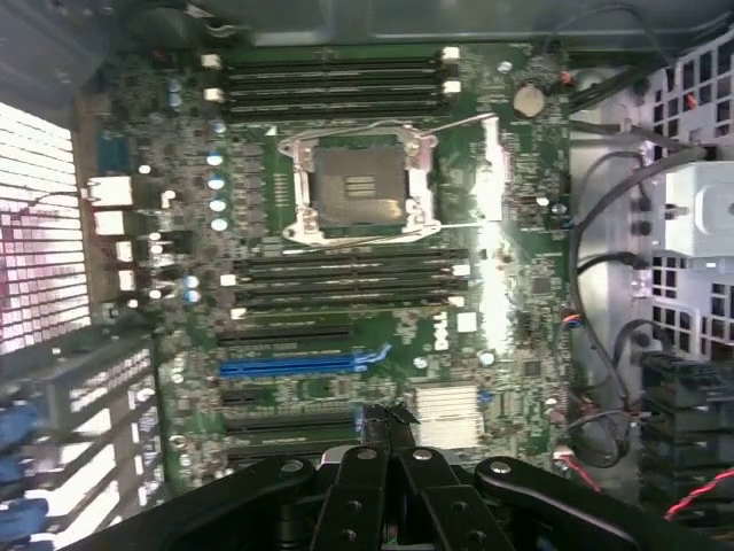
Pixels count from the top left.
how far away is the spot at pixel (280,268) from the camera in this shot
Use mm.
around 298 mm
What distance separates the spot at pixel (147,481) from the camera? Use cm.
around 28.4 cm
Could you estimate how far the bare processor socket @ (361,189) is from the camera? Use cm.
around 29.6 cm
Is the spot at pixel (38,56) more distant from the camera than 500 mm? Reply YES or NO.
NO
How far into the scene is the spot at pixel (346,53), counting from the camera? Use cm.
around 28.9 cm
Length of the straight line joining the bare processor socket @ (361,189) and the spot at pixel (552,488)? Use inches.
around 9.1 in
